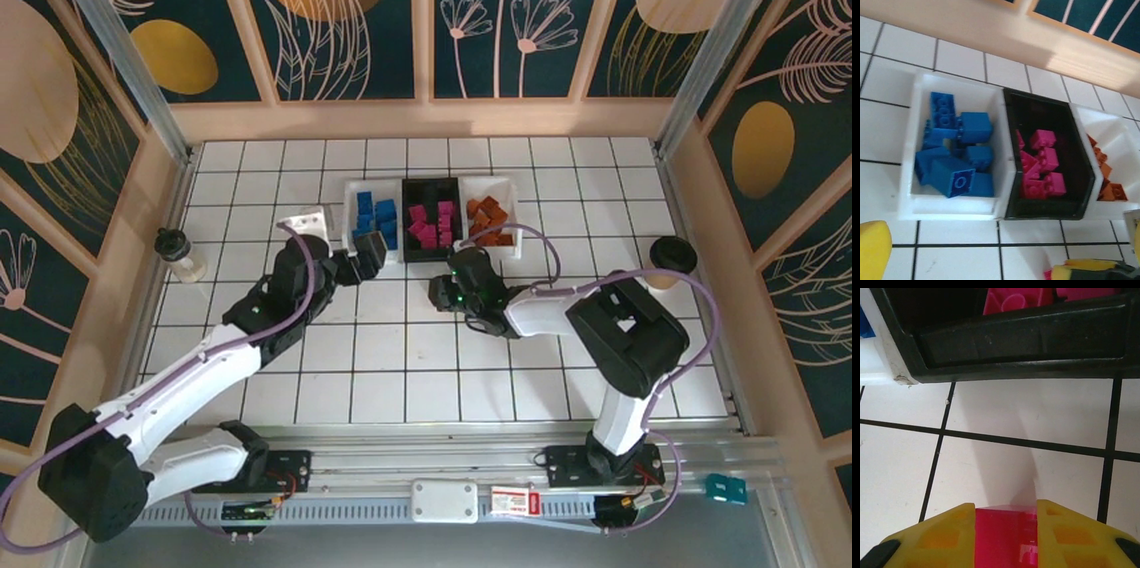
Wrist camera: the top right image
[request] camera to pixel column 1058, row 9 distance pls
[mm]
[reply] 488 mm
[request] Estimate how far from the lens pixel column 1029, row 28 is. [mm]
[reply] 514 mm
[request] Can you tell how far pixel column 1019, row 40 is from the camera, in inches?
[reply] 21 in
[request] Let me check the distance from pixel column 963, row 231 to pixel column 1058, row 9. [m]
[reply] 0.44 m
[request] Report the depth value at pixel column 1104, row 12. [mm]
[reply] 501 mm
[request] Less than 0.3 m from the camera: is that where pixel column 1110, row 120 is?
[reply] no
